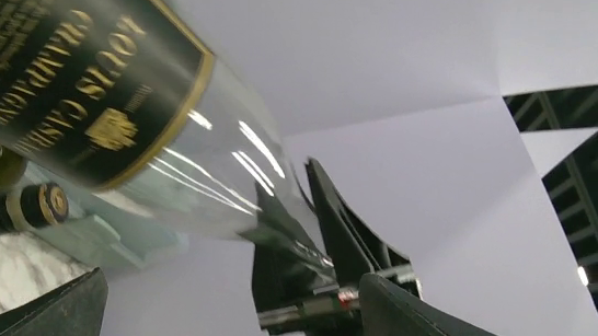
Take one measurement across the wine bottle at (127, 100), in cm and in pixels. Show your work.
Real span ≈ 7.2 cm
Opposite edges: (82, 185), (176, 11)
Span in pixels = √((176 - 82)² + (185 - 11)²) = 198 px
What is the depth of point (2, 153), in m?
0.336
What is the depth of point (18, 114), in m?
0.134
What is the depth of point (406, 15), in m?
0.700
